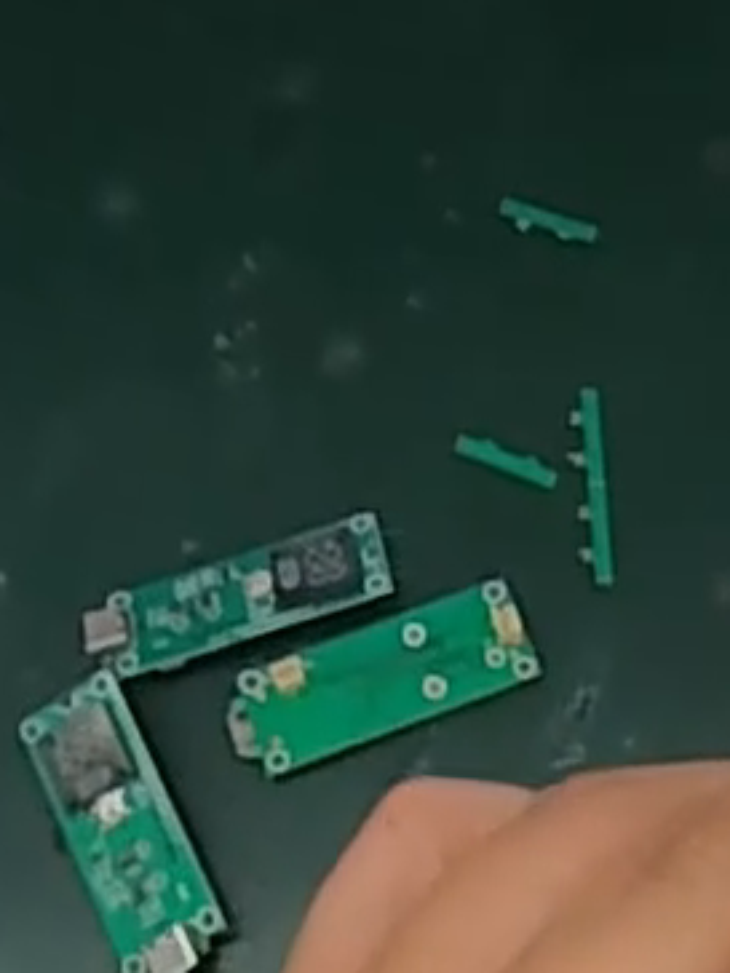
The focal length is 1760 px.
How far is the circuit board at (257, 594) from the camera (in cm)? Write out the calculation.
Edge pixels: (84, 649), (387, 551)
True span ≈ 5.4 cm
Apparent span = √((387 - 84)² + (649 - 551)²) = 318 px
Distance from the camera = focal length × true span / apparent span = 1760 × 5.4 / 318 = 29.9 cm
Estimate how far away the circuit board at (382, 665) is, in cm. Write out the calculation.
Edge pixels: (228, 735), (525, 627)
True span ≈ 5.2 cm
Apparent span = √((525 - 228)² + (735 - 627)²) = 316 px
Distance from the camera = focal length × true span / apparent span = 1760 × 5.2 / 316 = 29.0 cm
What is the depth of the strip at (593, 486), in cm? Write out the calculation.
Edge pixels: (583, 387), (602, 587)
True span ≈ 3.5 cm
Apparent span = √((602 - 583)² + (587 - 387)²) = 201 px
Distance from the camera = focal length × true span / apparent span = 1760 × 3.5 / 201 = 30.6 cm
